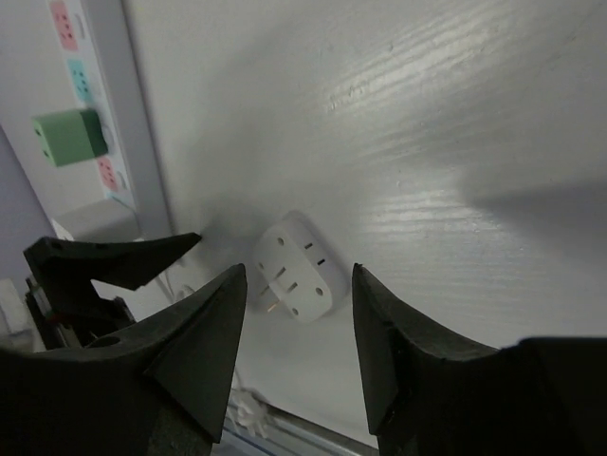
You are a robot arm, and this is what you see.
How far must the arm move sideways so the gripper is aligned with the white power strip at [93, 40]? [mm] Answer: 159 mm to the left, more or less.
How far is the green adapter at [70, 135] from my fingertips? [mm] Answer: Around 269 mm, I'd say.
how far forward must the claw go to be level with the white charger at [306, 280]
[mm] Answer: 46 mm more.
